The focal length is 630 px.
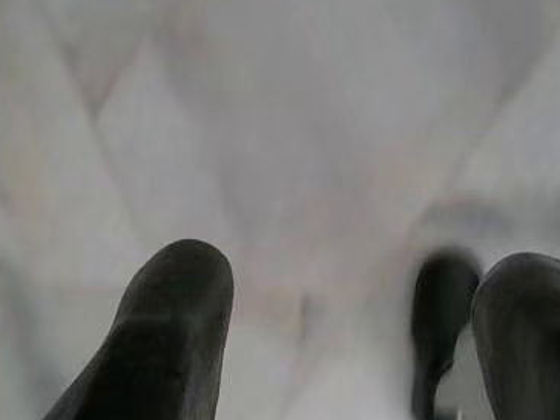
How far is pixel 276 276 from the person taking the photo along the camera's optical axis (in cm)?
64.0

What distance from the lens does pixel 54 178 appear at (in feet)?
2.162

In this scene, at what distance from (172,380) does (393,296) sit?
0.584 metres

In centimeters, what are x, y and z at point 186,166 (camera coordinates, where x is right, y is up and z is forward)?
(-9.5, 4.3, 64.6)

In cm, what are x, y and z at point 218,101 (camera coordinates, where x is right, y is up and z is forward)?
(-6.1, 10.7, 64.0)

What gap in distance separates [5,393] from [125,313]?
0.684 meters

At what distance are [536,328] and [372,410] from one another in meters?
0.595

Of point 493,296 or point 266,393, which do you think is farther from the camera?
point 266,393

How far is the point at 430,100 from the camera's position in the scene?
620 millimetres

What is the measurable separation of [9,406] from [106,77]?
371 mm

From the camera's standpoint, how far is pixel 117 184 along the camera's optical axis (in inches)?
25.71

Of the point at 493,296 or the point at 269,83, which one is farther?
the point at 269,83

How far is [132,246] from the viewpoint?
2.146 feet

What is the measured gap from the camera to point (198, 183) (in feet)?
2.116

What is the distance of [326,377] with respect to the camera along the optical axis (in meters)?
0.640

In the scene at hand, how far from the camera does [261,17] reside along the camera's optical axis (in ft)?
2.075

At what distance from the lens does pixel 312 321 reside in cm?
63.9

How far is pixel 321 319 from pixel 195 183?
191 mm

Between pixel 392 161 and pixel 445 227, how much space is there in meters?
0.086

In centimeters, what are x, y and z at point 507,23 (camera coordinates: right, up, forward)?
(22.1, 18.1, 61.1)

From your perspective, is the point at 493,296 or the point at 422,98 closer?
the point at 493,296
